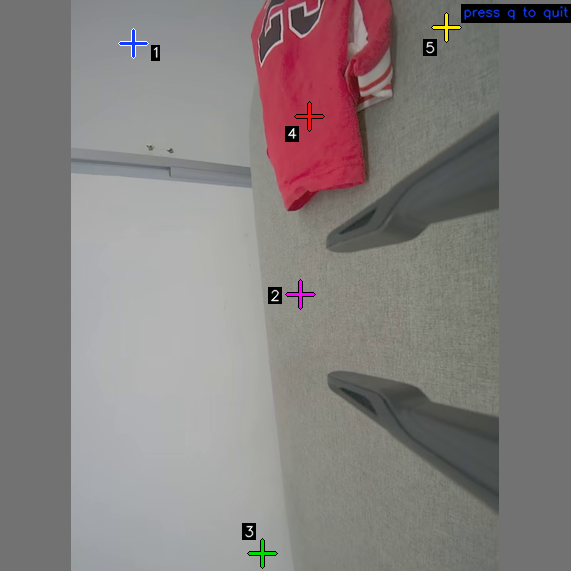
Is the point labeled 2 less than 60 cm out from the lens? yes
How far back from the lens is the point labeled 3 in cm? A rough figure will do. 60 cm
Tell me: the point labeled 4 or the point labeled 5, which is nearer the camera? the point labeled 5
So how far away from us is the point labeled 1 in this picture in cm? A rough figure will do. 63 cm
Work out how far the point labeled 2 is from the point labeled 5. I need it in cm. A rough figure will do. 25 cm
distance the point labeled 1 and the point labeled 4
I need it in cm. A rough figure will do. 60 cm
